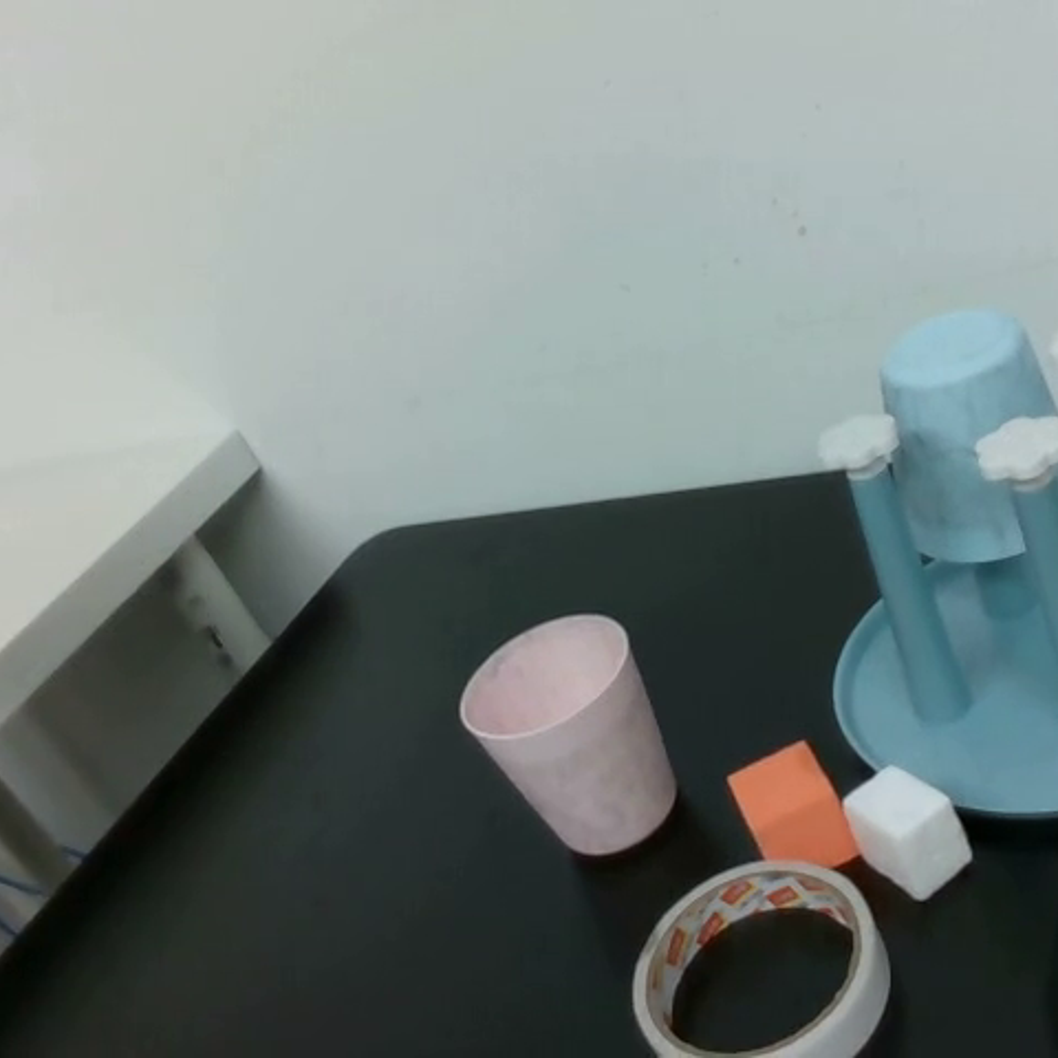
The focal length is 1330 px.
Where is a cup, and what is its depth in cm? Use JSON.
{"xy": [569, 730], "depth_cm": 50.2}
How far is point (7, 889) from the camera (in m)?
1.486
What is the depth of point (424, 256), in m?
0.821
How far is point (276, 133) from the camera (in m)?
0.806
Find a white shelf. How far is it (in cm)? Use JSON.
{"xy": [80, 554], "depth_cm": 90.5}
